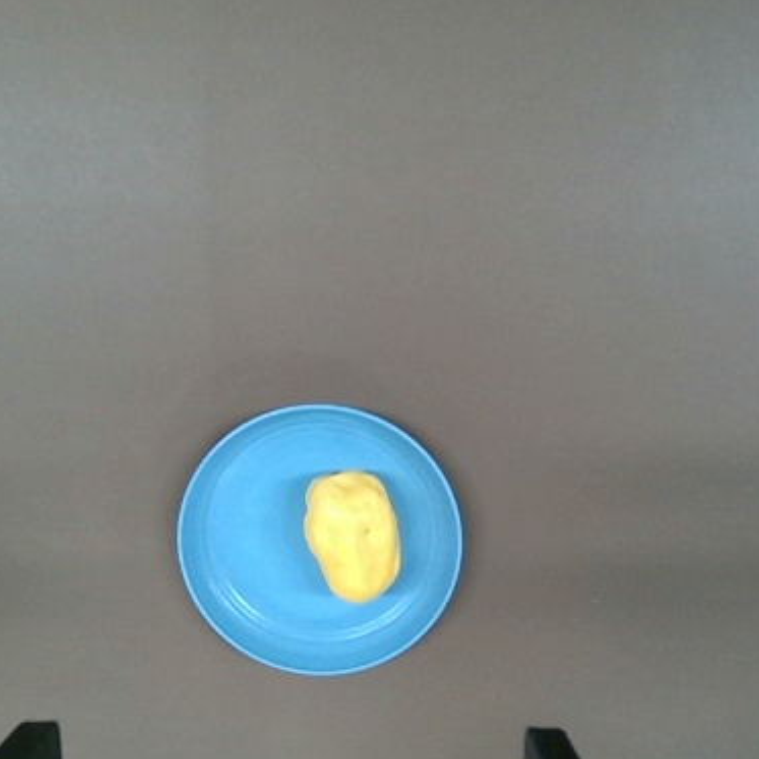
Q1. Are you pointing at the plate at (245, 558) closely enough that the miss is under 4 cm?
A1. nope

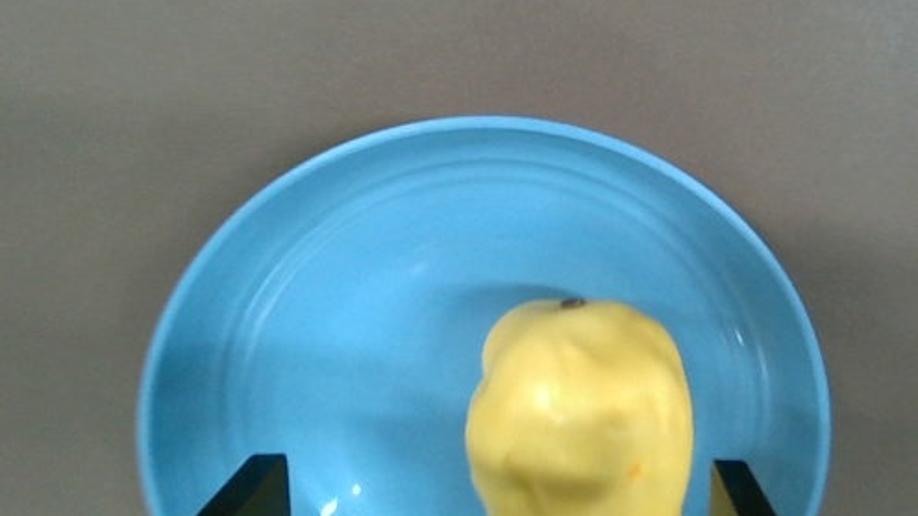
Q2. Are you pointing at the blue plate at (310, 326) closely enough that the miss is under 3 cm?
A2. nope

